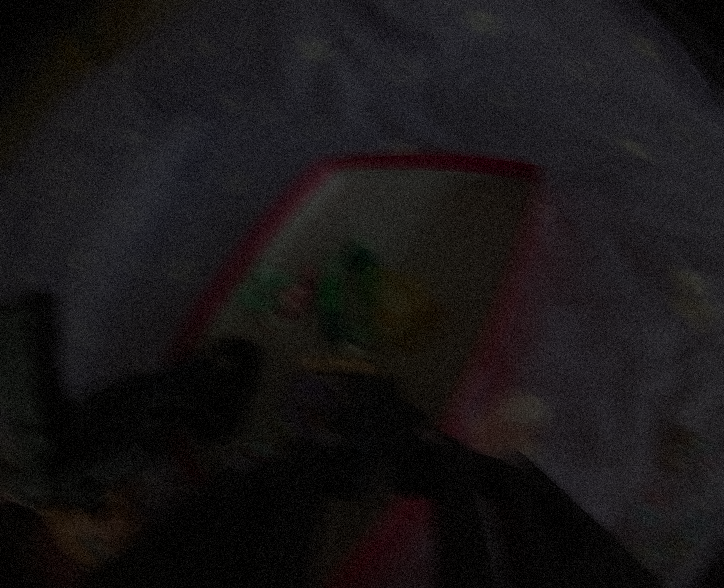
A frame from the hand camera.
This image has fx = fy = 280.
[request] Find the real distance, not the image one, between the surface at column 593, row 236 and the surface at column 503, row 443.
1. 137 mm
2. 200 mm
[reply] 1
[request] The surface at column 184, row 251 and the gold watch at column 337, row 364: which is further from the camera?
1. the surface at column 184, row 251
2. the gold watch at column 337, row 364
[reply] 1
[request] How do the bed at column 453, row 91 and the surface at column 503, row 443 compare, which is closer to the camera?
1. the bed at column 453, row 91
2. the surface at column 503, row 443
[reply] 2
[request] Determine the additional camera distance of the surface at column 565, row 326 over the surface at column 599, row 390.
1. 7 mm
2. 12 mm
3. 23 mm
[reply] 3
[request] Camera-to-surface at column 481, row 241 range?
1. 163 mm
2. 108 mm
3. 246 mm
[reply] 1
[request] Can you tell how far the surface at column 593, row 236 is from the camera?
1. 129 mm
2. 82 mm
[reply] 1
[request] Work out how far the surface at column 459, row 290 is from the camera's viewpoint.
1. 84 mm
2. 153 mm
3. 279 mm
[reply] 2
